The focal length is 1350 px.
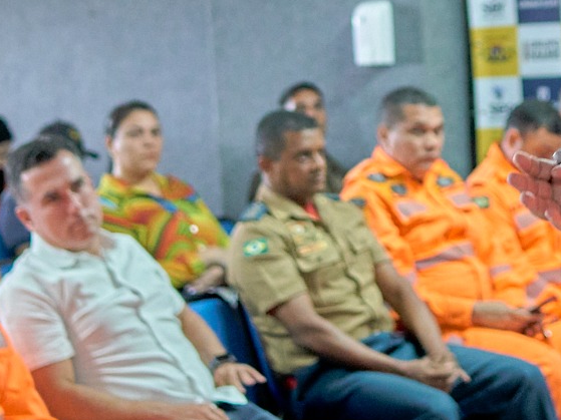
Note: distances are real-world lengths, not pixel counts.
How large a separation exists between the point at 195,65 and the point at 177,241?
2.12 metres

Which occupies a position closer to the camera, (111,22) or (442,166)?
(442,166)

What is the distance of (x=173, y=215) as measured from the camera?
16.2 feet

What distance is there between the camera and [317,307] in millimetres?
3697

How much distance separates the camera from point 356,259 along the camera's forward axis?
3.82 meters

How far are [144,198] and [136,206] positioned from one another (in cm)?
6

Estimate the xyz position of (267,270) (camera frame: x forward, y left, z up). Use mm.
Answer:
(3615, 32, -159)

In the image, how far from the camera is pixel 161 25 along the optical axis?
6896 mm

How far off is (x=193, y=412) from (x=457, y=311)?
1257 mm

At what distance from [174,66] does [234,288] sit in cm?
325

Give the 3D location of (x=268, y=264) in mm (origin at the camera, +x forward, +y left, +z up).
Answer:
(3622, 30, -143)

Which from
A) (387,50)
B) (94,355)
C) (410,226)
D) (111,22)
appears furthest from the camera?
(111,22)

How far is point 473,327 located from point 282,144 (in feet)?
2.80

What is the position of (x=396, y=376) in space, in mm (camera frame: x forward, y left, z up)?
(3580, -308, -440)

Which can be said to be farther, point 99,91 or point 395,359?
point 99,91

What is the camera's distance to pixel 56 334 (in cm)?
309

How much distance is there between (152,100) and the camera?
6975 mm

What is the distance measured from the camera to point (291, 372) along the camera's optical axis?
3640 millimetres

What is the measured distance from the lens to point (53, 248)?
322cm

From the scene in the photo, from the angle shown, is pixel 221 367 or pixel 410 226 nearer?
pixel 221 367

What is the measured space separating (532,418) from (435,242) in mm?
831

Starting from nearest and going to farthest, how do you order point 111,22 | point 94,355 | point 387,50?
point 94,355 → point 387,50 → point 111,22

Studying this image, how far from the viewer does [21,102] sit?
7.42 meters
